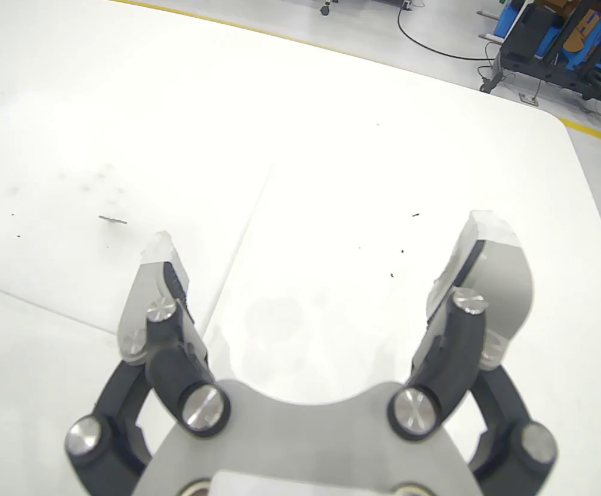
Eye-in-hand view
The surface at (x=305, y=9) appears at a camera distance of 213 cm.
The Euclidean distance from the surface at (x=197, y=171) to the key at pixel (x=111, y=219) measures 9 cm.
The surface at (x=224, y=86) is farther from the camera than the key at pixel (x=111, y=219) by 10 cm.
